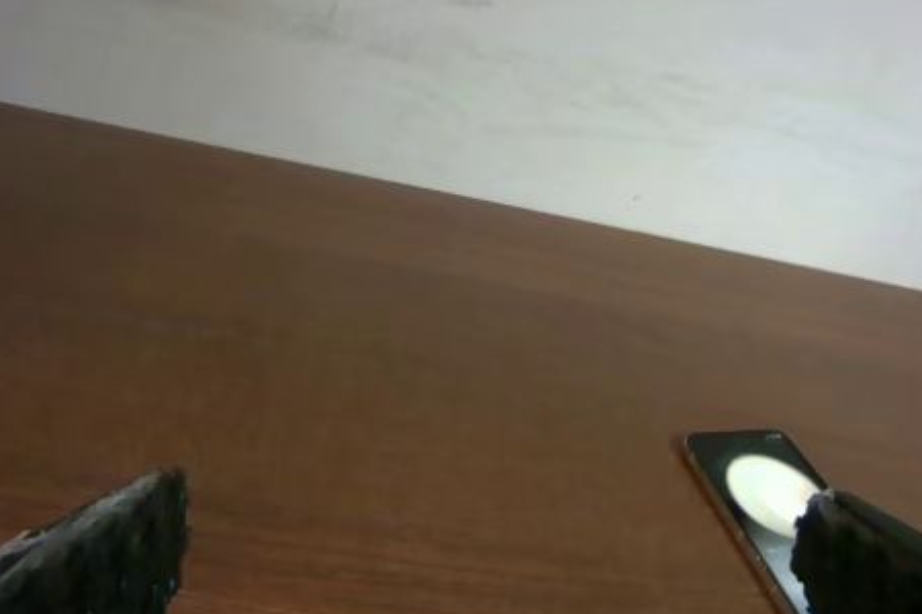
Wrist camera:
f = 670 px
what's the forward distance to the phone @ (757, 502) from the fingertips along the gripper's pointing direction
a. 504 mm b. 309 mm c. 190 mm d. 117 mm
c.

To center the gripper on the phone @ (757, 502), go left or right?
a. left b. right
b.

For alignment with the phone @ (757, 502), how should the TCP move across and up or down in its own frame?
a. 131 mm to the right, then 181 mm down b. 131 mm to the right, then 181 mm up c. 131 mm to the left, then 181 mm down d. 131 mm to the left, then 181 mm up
a.

